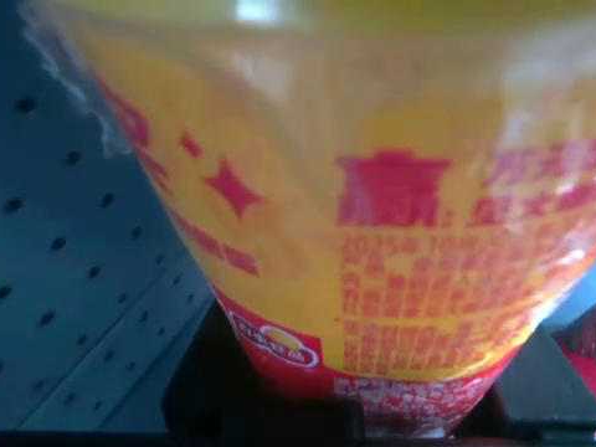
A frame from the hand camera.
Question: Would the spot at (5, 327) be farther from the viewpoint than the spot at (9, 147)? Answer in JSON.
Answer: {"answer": true}

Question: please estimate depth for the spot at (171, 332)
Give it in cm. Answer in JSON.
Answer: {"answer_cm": 25}

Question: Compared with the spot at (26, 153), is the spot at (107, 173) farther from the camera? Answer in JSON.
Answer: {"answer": true}

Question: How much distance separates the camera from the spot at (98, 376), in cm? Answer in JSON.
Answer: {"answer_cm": 21}

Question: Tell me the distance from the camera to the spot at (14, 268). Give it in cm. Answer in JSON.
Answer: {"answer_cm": 15}

